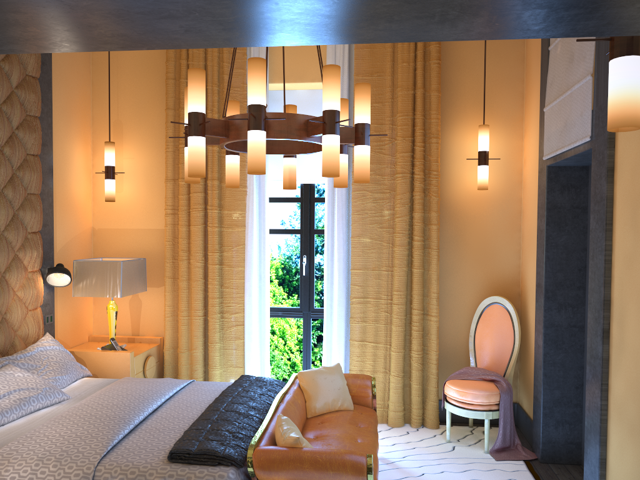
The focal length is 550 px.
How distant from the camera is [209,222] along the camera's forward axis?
4870mm

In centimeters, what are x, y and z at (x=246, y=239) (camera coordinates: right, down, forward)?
(-65, -11, 489)

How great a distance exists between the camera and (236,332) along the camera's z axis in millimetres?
4948

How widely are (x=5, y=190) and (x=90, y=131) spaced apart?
146cm

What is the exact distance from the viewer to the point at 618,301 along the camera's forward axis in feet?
9.31

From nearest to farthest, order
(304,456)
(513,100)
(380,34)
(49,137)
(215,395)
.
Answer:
(380,34) → (304,456) → (215,395) → (49,137) → (513,100)

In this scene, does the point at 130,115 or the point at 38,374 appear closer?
the point at 38,374

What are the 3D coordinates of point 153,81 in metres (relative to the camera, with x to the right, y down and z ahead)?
(-1.53, -1.56, 5.09)

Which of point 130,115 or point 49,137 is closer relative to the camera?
point 49,137

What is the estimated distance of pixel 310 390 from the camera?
3.89 m

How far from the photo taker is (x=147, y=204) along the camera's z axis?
16.9 ft

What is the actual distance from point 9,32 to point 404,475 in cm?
352

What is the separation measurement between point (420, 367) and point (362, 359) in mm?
509

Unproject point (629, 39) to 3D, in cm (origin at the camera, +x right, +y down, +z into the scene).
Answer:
(86, -59, 155)

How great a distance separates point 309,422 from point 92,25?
10.1ft

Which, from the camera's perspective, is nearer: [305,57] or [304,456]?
[304,456]

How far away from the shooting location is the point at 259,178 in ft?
16.2

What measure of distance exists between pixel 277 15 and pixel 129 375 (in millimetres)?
3972

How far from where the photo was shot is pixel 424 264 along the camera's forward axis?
4.75 meters

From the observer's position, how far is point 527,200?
15.2 ft

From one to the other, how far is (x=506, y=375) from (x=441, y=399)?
2.20 feet

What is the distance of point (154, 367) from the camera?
4875mm

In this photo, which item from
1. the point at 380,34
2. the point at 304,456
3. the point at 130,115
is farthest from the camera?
the point at 130,115
